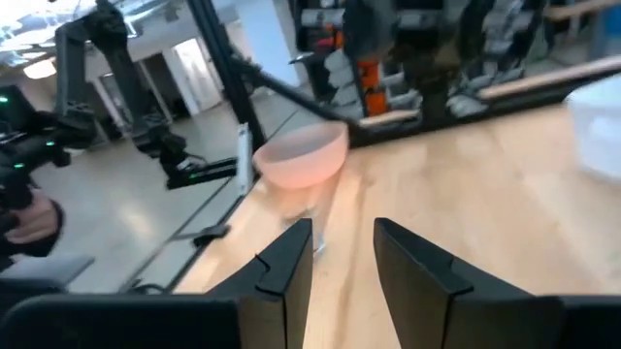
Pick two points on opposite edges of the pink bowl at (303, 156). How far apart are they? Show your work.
True size ≈ 16.0 cm
Opposite edges: (260, 172), (349, 142)
Size in pixels = √((349 − 260)² + (172 − 142)²) = 94 px
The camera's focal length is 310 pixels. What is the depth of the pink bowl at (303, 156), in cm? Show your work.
Distance = focal length × true size / size in pixels = 310 × 16.0 / 94 = 52.8 cm
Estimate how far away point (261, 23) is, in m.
4.68
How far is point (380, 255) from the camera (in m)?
0.10
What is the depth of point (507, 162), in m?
0.40
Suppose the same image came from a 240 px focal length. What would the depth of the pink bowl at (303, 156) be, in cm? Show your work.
Distance = focal length × true size / size in pixels = 240 × 16.0 / 94 = 40.9 cm
